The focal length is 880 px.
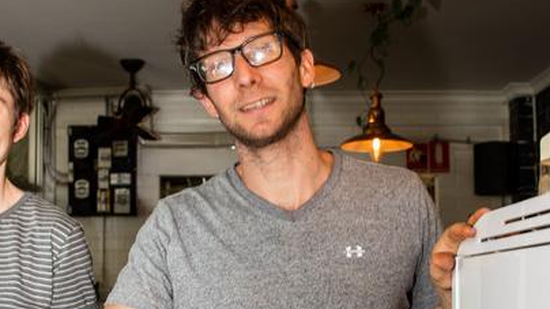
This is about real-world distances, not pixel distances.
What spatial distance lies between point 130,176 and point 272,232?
623cm

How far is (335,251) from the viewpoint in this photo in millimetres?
1550

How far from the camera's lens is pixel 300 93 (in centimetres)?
165

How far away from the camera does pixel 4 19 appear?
551 cm

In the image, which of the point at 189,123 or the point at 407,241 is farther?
the point at 189,123

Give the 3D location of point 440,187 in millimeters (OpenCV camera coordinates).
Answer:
(1484, 293, 7968)

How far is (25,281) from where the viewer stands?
1680 millimetres

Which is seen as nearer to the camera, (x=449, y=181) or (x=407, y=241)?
(x=407, y=241)

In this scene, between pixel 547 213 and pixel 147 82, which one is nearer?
pixel 547 213

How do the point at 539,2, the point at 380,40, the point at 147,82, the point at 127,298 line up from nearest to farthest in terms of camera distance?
1. the point at 127,298
2. the point at 380,40
3. the point at 539,2
4. the point at 147,82

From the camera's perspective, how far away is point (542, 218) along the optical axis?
959 mm

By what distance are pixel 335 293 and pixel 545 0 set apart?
13.6ft

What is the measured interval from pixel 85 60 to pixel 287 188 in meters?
5.24

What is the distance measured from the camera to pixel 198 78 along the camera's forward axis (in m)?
1.68

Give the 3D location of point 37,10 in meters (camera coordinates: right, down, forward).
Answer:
(-1.45, -0.88, 5.30)

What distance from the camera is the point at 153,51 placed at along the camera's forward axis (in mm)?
6351

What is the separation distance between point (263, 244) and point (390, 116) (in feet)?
21.6

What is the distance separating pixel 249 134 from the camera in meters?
1.57

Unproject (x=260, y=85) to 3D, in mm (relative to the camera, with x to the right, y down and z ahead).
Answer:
(-26, -125, 1579)

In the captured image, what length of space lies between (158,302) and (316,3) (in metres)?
3.88

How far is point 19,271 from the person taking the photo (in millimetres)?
1680

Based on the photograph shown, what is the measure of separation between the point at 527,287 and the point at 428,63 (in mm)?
5859

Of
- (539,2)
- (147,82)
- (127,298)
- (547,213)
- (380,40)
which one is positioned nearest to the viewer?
(547,213)
